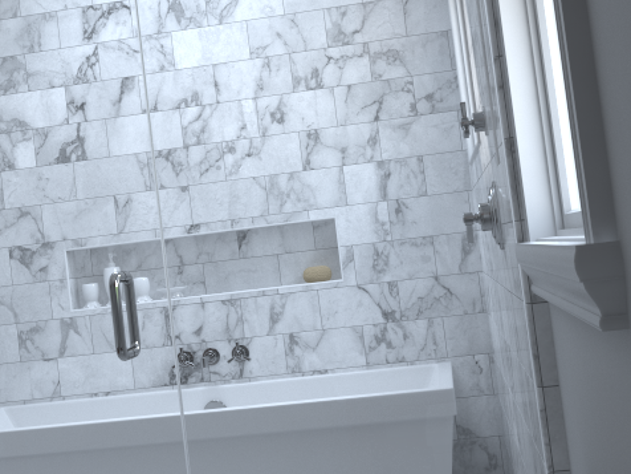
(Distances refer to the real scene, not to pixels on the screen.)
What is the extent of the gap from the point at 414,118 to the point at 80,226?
6.77 feet

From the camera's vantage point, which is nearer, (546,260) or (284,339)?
(546,260)

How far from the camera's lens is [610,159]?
50.2 inches

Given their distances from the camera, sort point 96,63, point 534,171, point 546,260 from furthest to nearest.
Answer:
point 96,63 > point 534,171 > point 546,260

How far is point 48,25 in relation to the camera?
23.5 ft

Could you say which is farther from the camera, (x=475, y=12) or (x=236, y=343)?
(x=236, y=343)

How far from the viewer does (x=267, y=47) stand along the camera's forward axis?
710 centimetres

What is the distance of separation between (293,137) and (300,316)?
43.4 inches

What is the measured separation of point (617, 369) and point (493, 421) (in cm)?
512

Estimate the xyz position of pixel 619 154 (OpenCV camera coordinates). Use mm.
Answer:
(307, -84, 1211)

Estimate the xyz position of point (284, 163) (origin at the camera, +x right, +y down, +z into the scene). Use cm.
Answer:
(-18, -42, 678)

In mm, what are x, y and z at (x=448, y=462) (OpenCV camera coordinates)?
(622, 1058, 5626)

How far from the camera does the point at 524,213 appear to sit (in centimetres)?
227

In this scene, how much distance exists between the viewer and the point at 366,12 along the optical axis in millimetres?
7257

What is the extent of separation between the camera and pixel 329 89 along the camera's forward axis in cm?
701

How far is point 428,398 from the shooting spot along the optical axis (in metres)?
5.67

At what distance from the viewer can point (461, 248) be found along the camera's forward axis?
22.1 ft

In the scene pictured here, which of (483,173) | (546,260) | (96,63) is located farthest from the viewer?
(96,63)

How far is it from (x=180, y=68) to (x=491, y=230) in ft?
8.29

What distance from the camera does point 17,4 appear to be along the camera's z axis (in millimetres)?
7225

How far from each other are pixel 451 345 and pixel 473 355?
135mm

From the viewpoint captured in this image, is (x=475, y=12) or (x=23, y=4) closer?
(x=475, y=12)

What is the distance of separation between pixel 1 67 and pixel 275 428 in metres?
3.04
